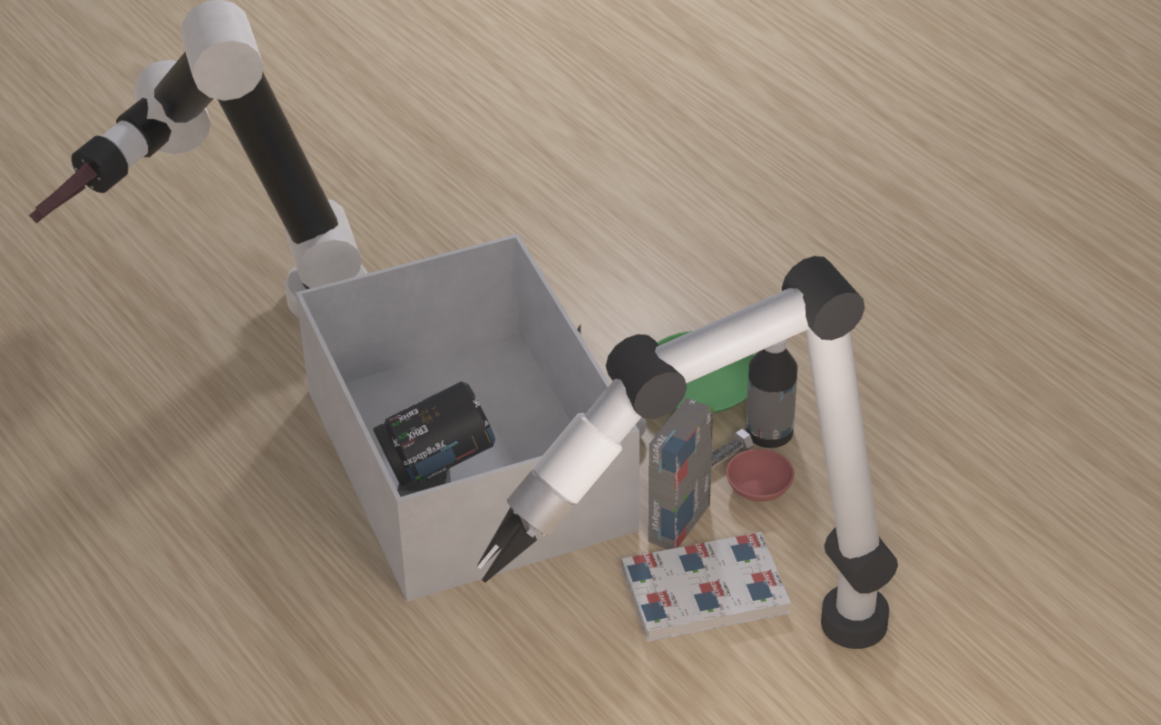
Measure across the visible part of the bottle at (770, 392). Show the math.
Real span ≈ 6.0 cm
Edge pixels: (747, 392), (795, 394)
Span in pixels = √((795 - 747)² + (394 - 392)²) = 48 px
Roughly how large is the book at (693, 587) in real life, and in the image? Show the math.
Real span ≈ 17.7 cm
Edge pixels: (633, 600), (777, 571)
Span in pixels = √((777 - 633)² + (600 - 571)²) = 147 px
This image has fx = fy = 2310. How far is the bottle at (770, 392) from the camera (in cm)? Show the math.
Distance from the camera = focal length × real span / span in pixels = 2310 × 6.0 / 48 = 288.8 cm
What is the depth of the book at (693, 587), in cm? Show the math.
Distance from the camera = focal length × real span / span in pixels = 2310 × 17.7 / 147 = 278.1 cm
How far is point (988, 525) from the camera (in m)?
2.825
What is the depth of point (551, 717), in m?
2.613
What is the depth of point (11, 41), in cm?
363.4
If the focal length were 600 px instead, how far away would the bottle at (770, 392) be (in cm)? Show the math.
Distance from the camera = focal length × real span / span in pixels = 600 × 6.0 / 48 = 75.0 cm
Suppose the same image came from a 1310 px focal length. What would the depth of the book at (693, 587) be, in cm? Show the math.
Distance from the camera = focal length × real span / span in pixels = 1310 × 17.7 / 147 = 157.7 cm
